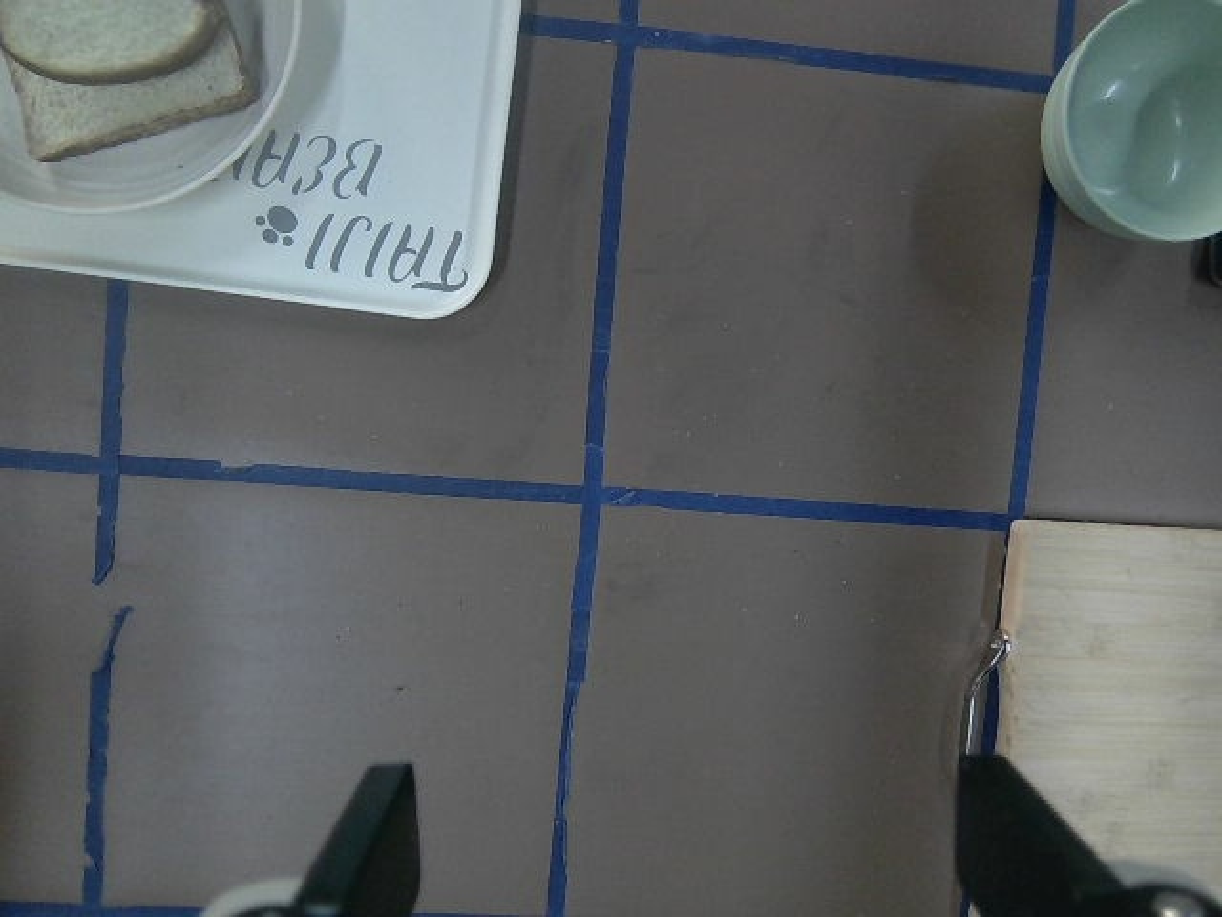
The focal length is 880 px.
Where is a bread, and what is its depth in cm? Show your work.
Pixel: (69, 119)
Opposite edges: (22, 110), (241, 57)
Apparent size = √((241 − 22)² + (110 − 57)²) = 225 px
True size ≈ 11.3 cm
Distance from the camera = focal length × true size ÷ apparent size = 880 × 11.3 ÷ 225 = 44.2 cm
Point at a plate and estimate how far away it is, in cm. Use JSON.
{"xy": [155, 170], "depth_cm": 43.8}
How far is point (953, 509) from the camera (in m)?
0.488
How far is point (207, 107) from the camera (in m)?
0.426
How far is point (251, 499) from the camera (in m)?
0.450
